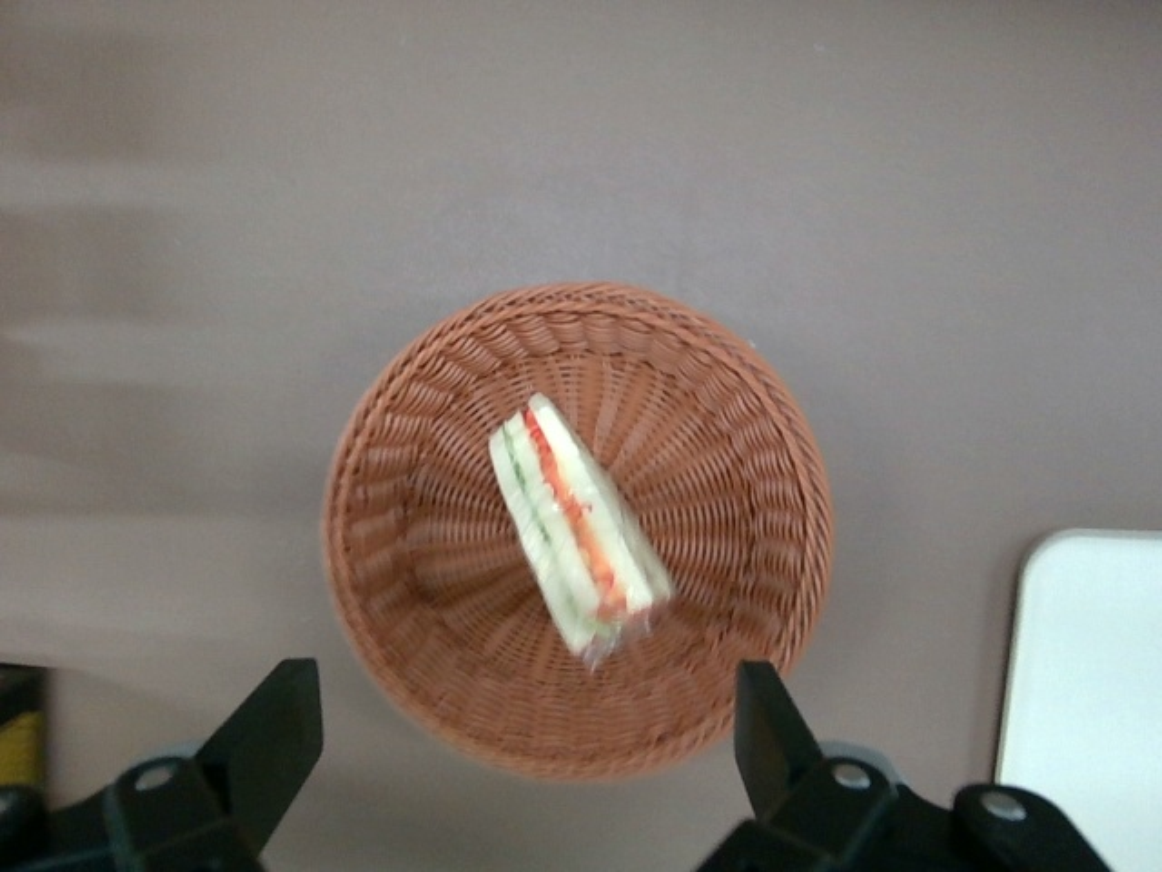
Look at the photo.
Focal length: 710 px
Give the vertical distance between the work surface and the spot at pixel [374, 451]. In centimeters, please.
4.5

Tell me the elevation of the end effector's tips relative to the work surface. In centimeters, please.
29.7

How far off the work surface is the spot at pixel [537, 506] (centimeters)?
7.9

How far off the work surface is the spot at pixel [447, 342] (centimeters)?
5.9

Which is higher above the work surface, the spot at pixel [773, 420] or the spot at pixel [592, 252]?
spot at pixel [773, 420]

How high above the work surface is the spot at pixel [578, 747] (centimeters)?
4.6

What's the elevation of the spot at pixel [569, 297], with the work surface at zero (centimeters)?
5.7

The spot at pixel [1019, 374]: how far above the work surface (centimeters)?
0.0

